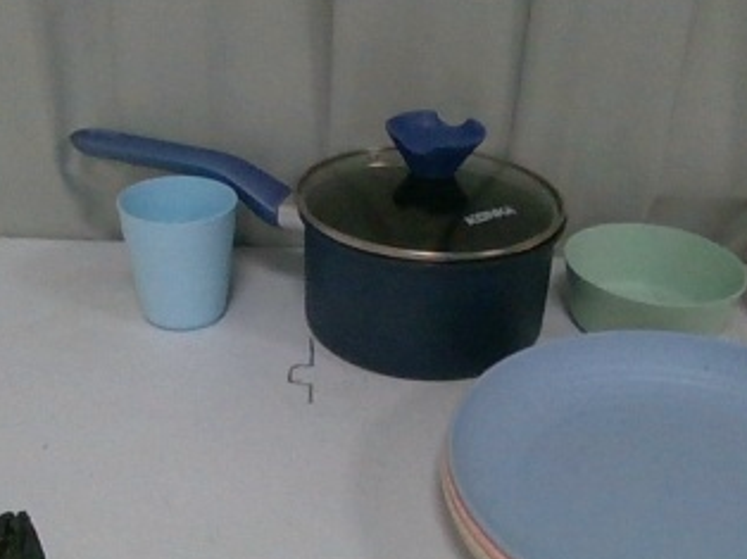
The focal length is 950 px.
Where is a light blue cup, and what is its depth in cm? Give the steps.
Pixel: (174, 215)
Endpoints: (177, 177), (177, 329)
Size in pixels = 329 - 177 = 152 px
Real size ≈ 10.2 cm
Depth = focal length * real size / size in pixels = 950 * 10.2 / 152 = 63.8 cm
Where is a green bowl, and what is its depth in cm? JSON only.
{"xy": [636, 274], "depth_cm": 67.9}
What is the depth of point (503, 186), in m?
0.596
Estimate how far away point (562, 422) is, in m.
0.525
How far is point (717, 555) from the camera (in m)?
0.443
